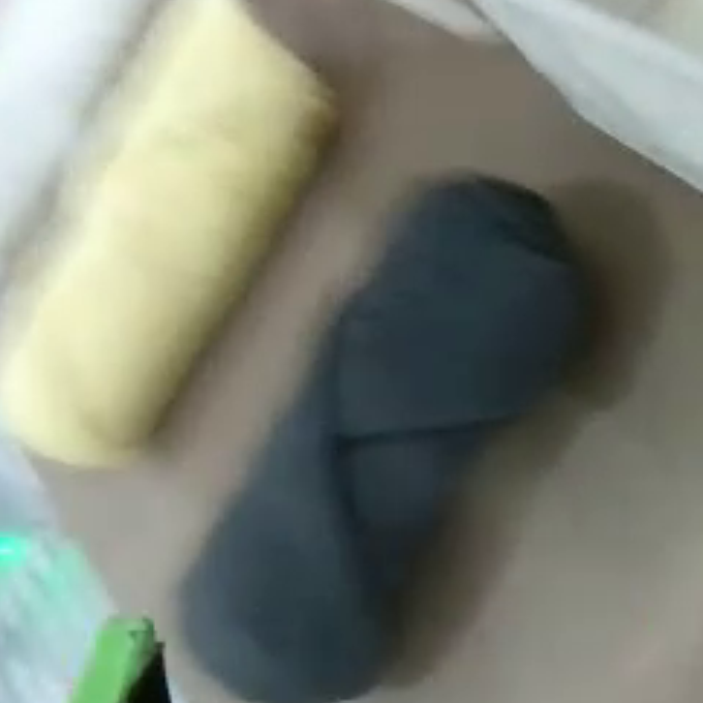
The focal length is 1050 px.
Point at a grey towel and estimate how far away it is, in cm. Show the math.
Pixel: (463, 323)
Endpoints: (239, 696), (538, 197)
Size in the image = √((538 − 239)² + (696 − 197)²) = 582 px
Actual size ≈ 20.8 cm
Distance from the camera = focal length × actual size / size in the image = 1050 × 20.8 / 582 = 37.5 cm
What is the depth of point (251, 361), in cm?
47.7
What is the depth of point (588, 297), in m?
0.393
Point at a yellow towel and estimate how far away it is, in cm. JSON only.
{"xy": [184, 184], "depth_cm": 43.5}
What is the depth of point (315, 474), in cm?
35.0
